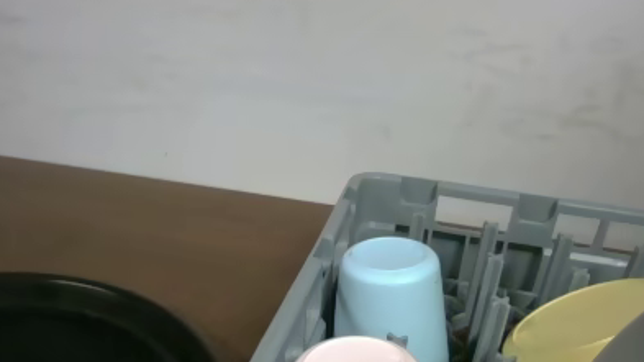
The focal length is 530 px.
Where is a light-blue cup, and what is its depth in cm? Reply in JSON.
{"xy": [390, 280], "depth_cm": 28.6}
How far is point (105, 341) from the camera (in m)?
0.38
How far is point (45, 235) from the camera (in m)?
0.52
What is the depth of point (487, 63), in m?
0.54
